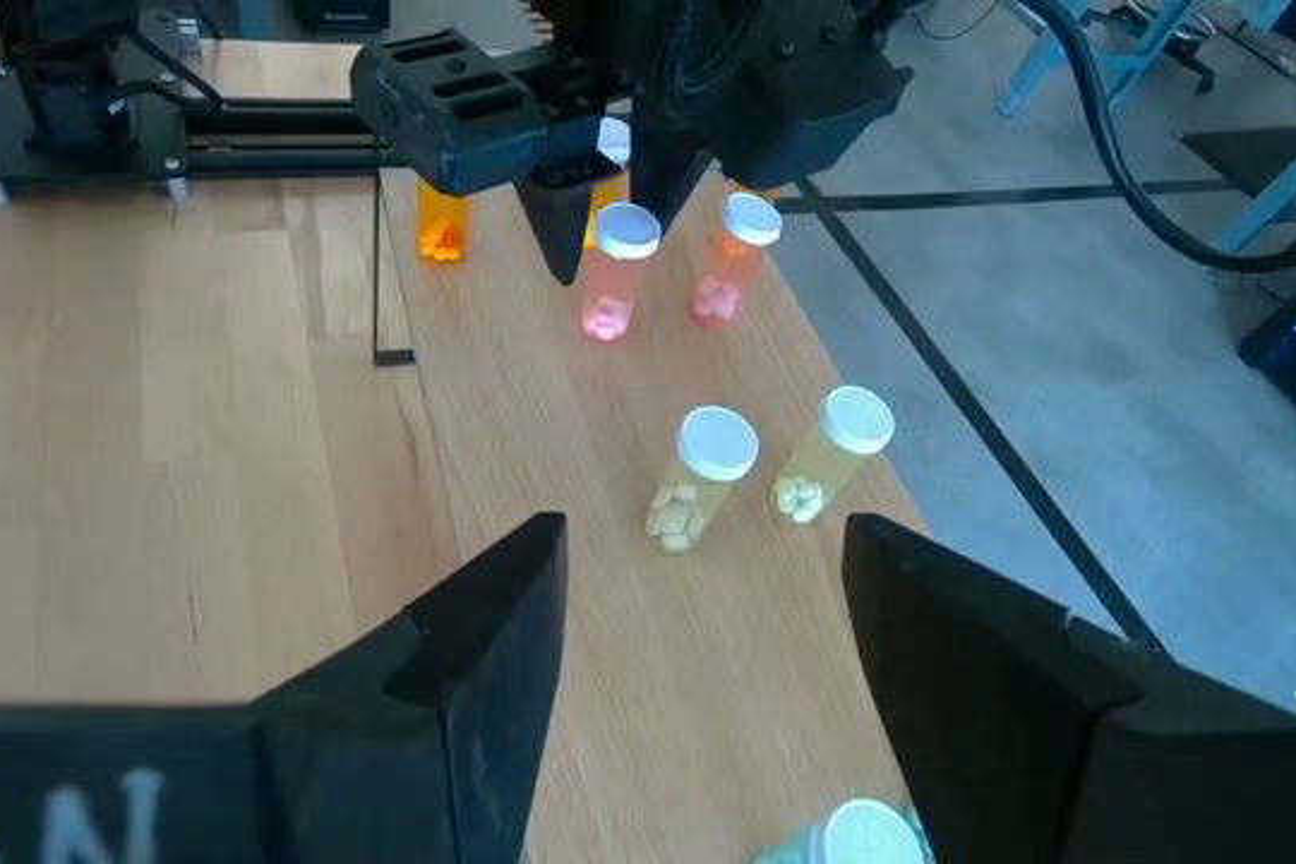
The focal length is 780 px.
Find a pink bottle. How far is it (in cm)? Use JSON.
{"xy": [630, 231], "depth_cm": 31.2}
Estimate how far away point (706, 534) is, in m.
0.30
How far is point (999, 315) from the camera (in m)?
2.17
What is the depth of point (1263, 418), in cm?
214.5
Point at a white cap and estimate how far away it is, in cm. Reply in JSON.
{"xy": [718, 442], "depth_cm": 25.6}
